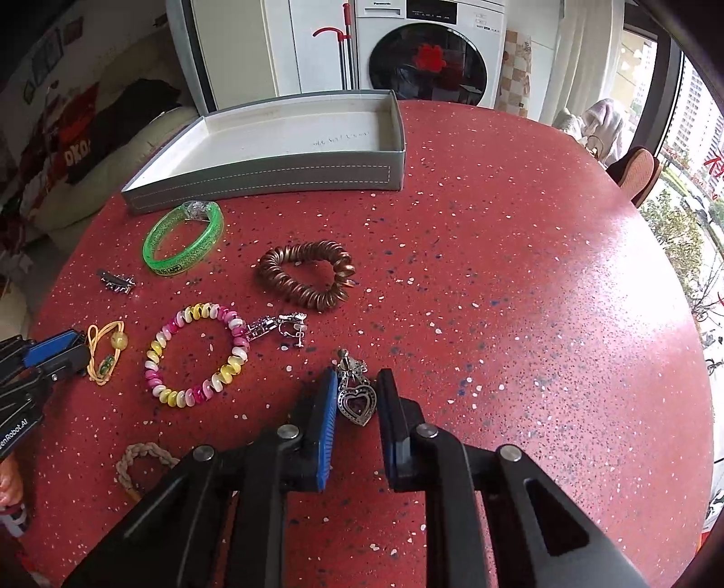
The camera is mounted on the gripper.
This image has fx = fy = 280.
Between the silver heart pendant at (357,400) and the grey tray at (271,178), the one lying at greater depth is the grey tray.
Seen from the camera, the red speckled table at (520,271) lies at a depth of 16.1cm.
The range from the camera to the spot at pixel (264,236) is 18.7cm.
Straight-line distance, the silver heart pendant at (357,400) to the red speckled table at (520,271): 13.3cm.
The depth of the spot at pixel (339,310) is 15.2cm.
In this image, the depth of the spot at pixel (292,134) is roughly 27.8cm.
